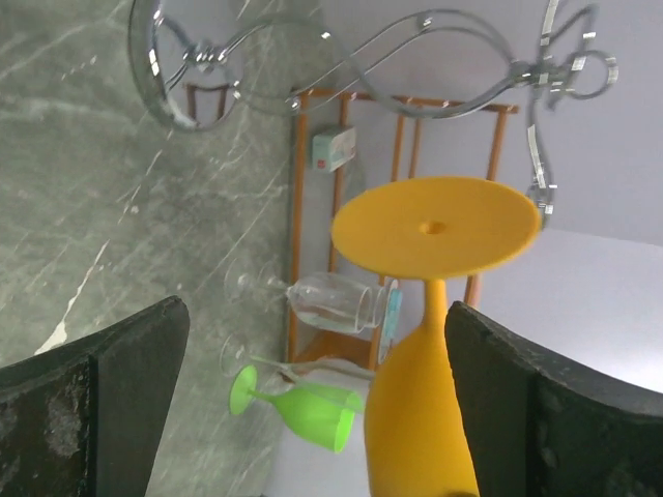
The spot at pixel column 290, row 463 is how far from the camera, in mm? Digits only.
885
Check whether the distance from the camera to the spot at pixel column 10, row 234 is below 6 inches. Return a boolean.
false
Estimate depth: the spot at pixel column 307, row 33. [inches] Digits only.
25.8
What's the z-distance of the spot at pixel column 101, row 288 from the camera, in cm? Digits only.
38.7
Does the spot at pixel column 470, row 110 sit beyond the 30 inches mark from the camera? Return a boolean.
false
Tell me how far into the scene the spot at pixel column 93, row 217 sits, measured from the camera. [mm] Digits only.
368
